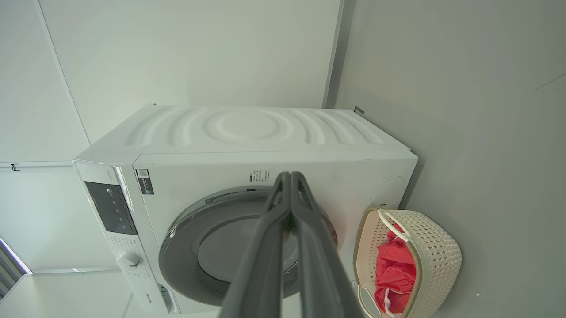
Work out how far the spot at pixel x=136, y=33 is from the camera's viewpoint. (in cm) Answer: 86.2 centimetres
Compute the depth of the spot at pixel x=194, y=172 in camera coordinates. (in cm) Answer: 51.2 centimetres
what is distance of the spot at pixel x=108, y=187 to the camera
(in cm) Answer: 48.2 centimetres
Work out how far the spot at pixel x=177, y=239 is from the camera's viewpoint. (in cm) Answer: 52.0 centimetres
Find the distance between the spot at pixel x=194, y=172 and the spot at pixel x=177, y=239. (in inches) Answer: 6.6 inches
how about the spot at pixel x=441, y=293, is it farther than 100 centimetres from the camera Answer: nope
